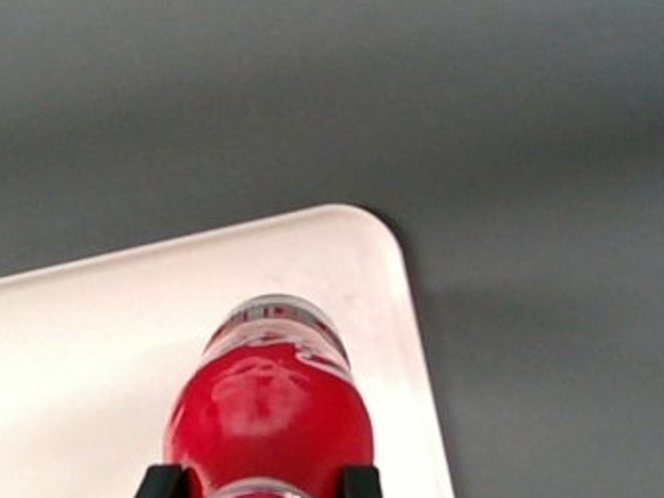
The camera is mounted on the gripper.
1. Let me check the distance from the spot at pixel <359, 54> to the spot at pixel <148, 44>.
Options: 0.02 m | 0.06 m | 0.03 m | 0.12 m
0.12 m
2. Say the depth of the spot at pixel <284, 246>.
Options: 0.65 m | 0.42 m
0.42 m
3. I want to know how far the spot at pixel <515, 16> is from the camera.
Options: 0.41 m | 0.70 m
0.41 m
